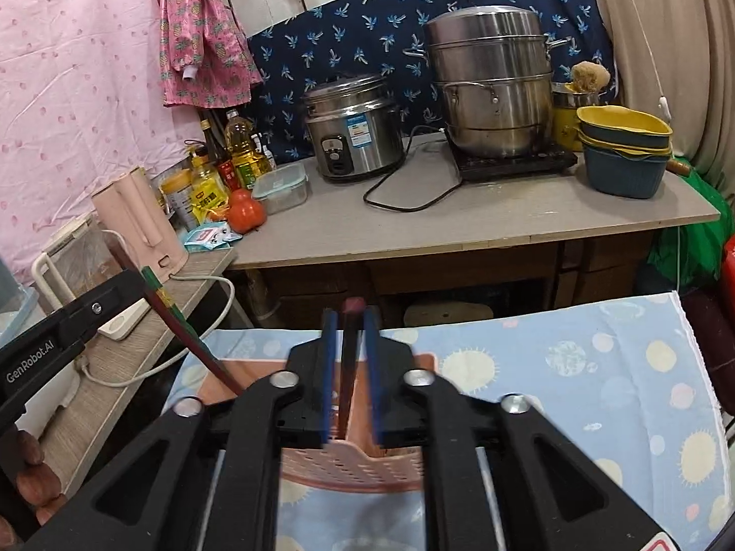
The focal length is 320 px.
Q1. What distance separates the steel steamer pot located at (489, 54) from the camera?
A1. roughly 47.9 centimetres

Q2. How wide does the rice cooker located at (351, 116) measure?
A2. roughly 23.3 centimetres

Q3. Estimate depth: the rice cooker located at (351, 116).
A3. roughly 71.3 centimetres

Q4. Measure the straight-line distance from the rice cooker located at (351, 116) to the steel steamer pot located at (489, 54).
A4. roughly 35.6 centimetres

